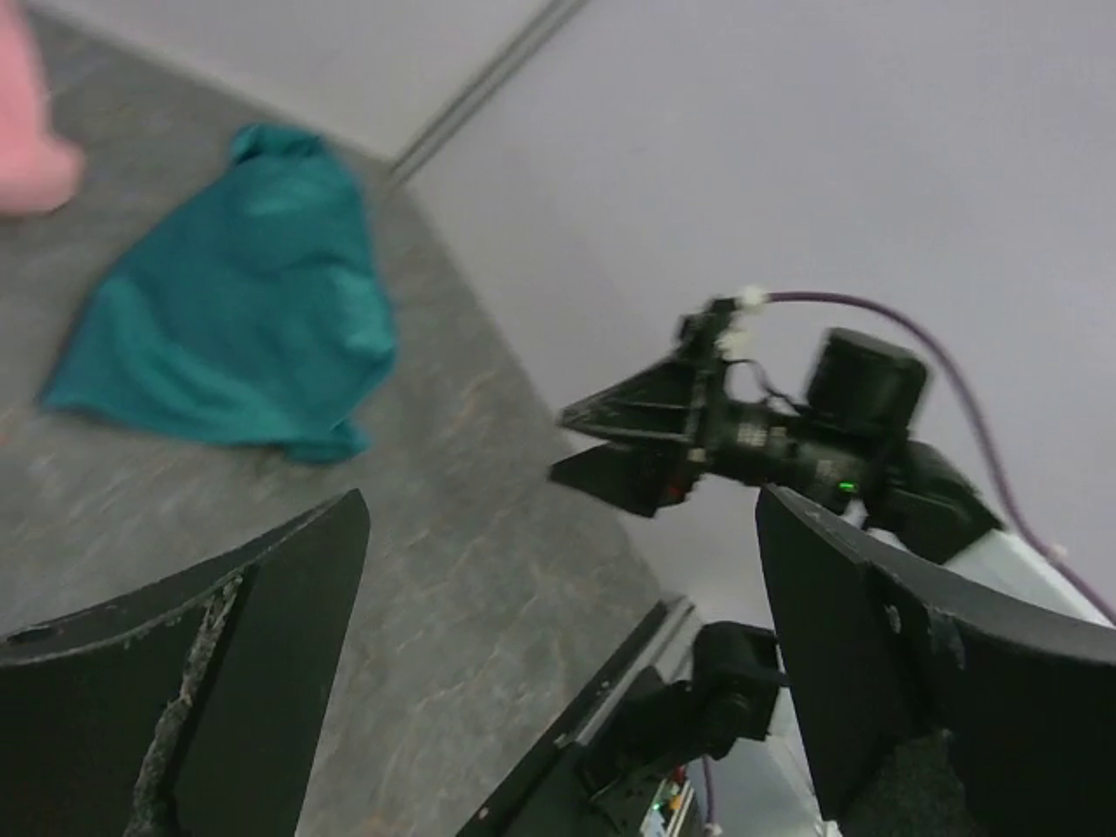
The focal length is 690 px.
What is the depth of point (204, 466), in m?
0.41
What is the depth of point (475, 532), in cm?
59.9
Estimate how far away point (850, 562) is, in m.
0.10
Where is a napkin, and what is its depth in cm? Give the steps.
Position in the image: (238, 332)
Opposite edges: (121, 257), (393, 318)
Apparent size = sqrt((393 - 121)^2 + (318 - 257)^2) = 279 px
Physical size: about 21.3 cm
Depth = focal length * physical size / apparent size = 690 * 21.3 / 279 = 52.7 cm
